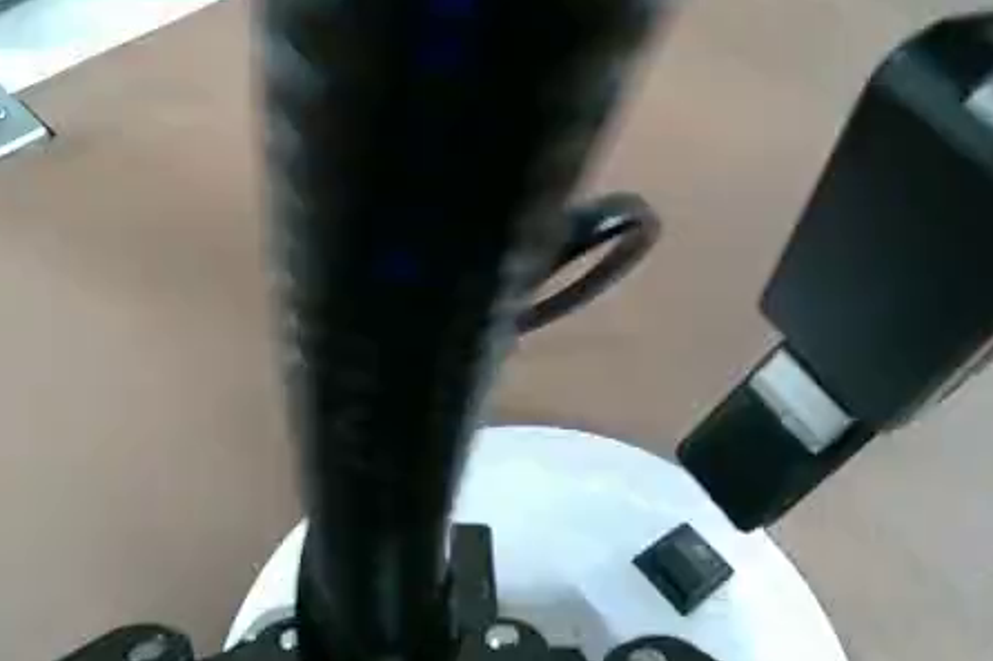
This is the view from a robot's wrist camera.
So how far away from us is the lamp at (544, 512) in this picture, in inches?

Depth: 8 in.

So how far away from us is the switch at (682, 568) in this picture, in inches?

Depth: 8 in.

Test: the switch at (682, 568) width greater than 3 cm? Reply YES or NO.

NO

